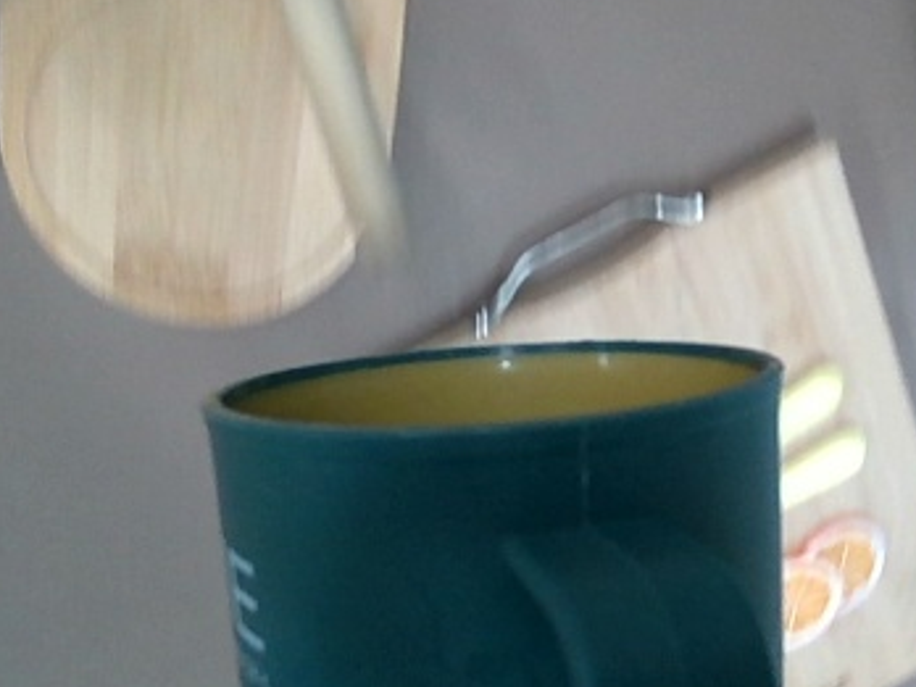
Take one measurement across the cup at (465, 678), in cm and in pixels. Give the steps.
Physical size ≈ 6.3 cm
Edge pixels: (244, 682), (781, 674)
Size in pixels = √((781 - 244)² + (682 - 674)²) = 537 px
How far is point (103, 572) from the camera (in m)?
0.44
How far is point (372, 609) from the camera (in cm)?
10.7
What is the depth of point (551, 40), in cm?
40.9
